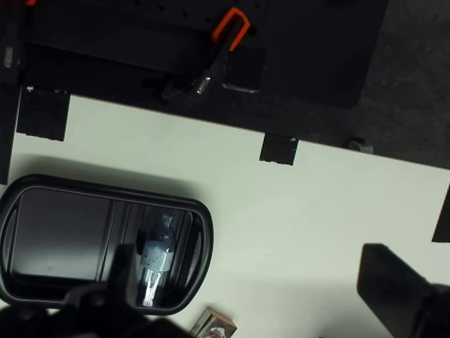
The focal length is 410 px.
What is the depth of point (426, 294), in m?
0.123
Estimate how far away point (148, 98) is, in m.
0.460
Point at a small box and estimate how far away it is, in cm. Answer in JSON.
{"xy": [213, 329], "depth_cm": 53.6}
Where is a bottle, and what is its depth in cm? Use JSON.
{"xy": [157, 252], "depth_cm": 47.9}
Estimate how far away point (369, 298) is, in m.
0.151
